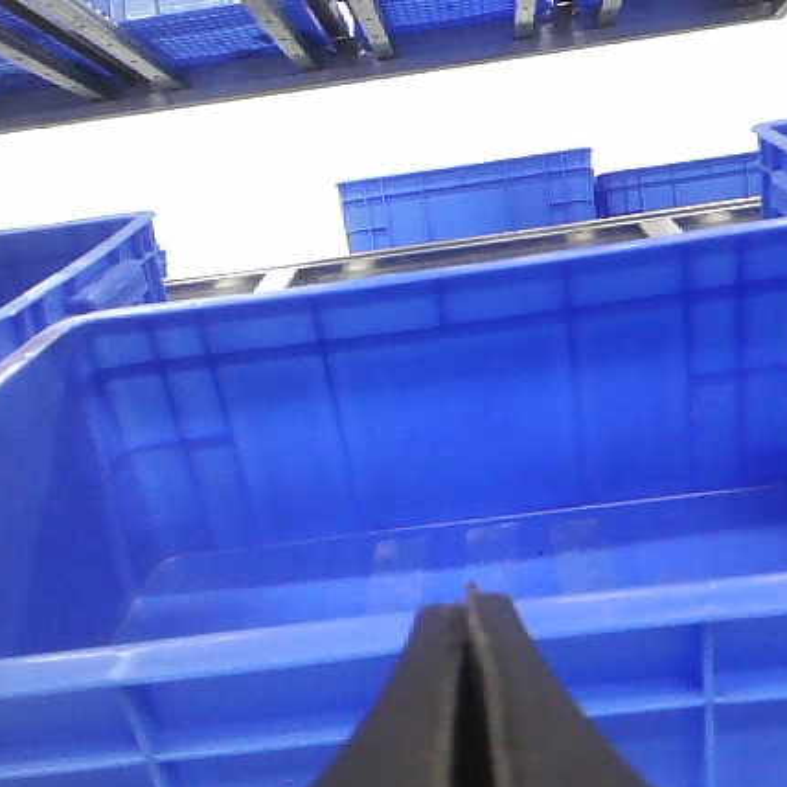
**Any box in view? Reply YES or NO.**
YES.

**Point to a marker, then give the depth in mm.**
This photo doesn't show any marker.

